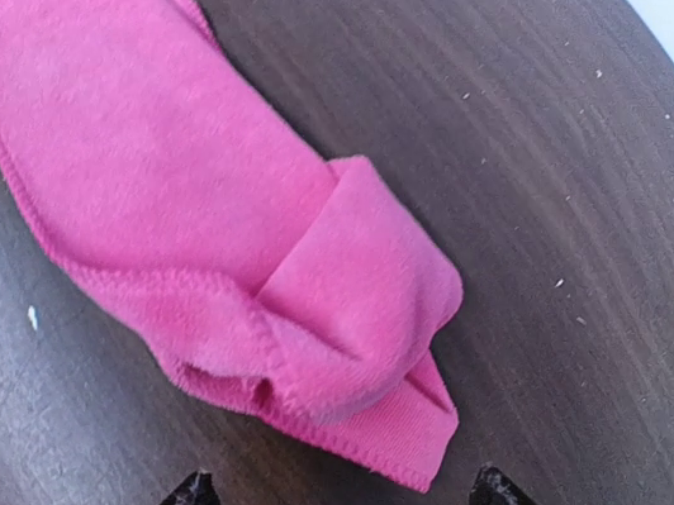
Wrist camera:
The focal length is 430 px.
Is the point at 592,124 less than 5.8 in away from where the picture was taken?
no
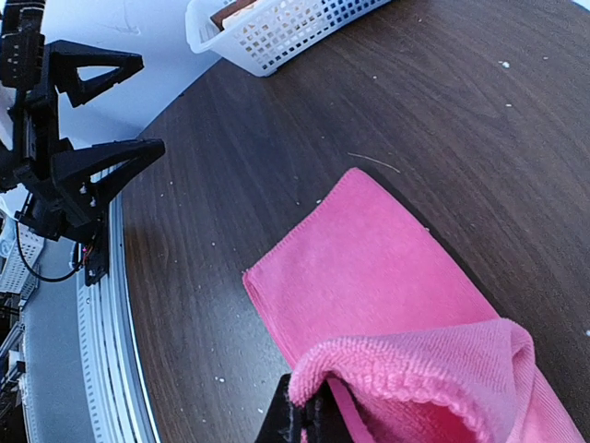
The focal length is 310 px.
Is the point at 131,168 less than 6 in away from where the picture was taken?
no
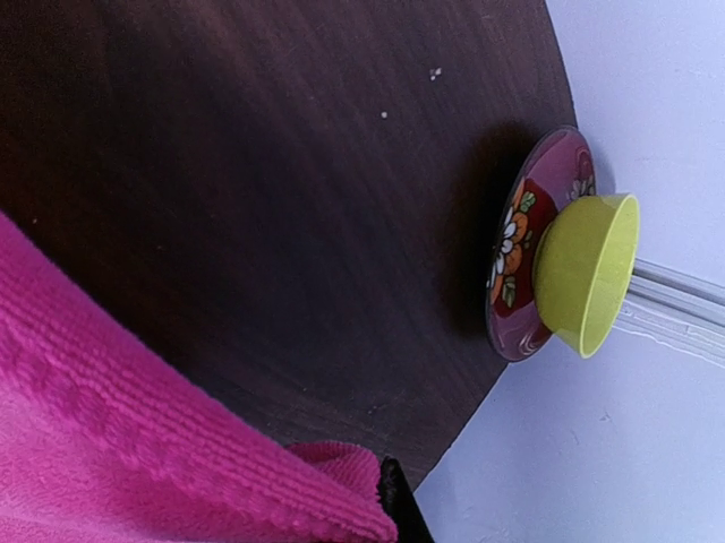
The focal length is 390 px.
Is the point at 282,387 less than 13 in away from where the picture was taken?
yes
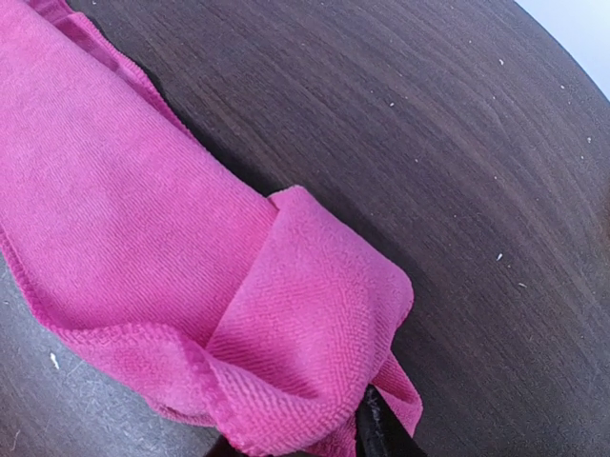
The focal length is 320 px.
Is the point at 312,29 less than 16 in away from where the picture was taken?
yes
